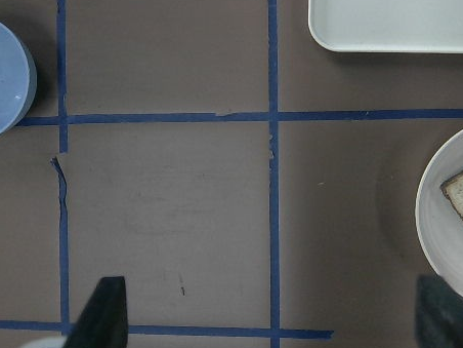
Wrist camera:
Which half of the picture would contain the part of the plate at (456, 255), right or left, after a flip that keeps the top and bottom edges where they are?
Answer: left
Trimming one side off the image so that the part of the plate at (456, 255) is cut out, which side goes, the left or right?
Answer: right
